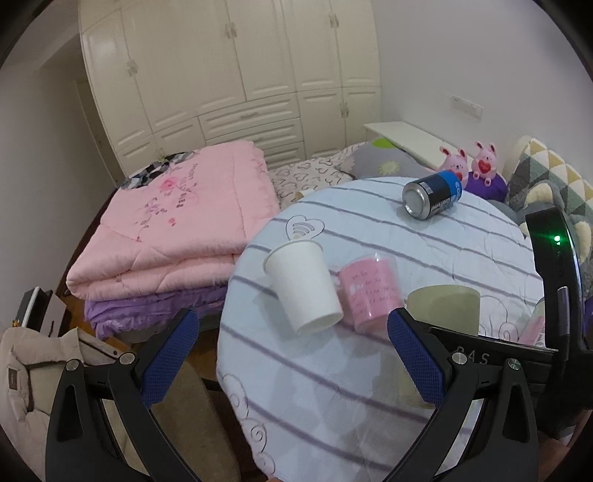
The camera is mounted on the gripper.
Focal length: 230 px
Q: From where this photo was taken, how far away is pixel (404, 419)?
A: 15 centimetres
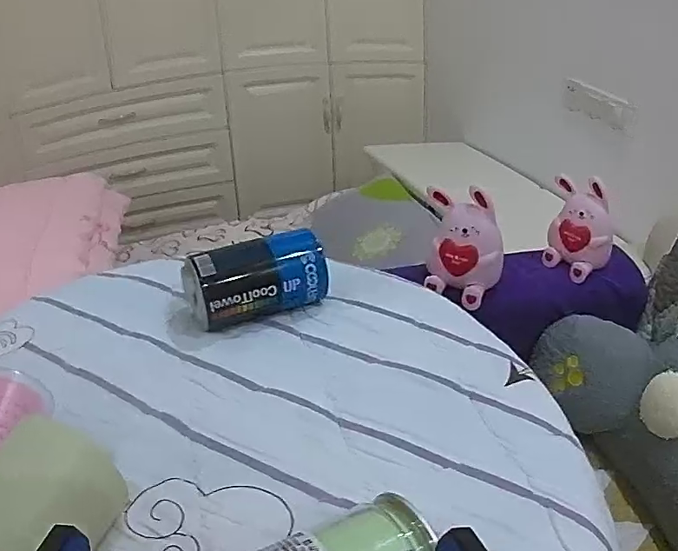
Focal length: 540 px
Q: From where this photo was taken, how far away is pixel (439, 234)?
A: 75 centimetres
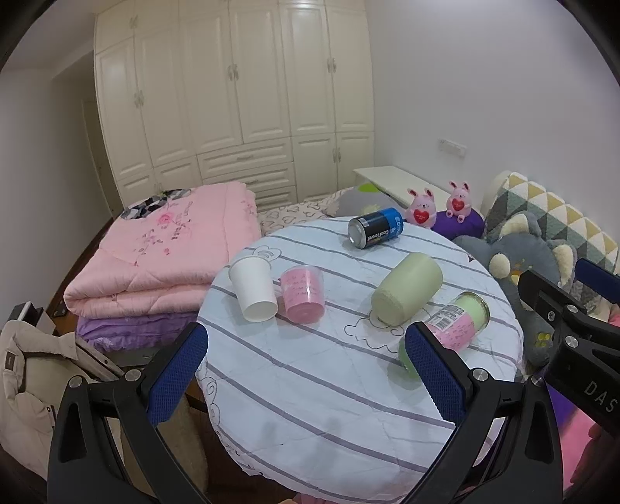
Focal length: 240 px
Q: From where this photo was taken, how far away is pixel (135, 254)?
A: 81 centimetres
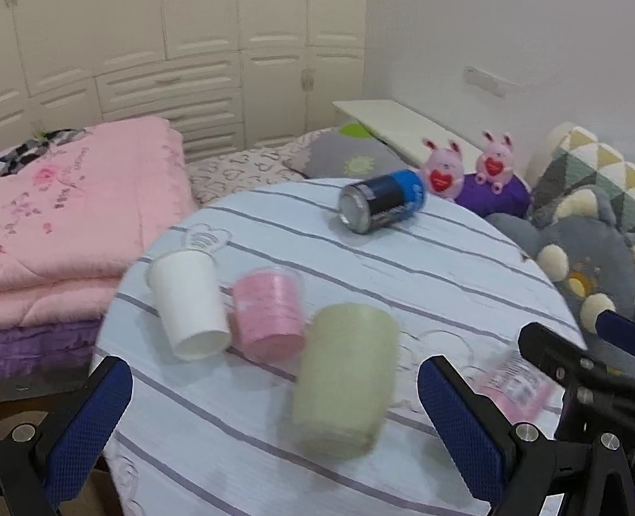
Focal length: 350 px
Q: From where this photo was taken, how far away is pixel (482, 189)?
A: 85 centimetres
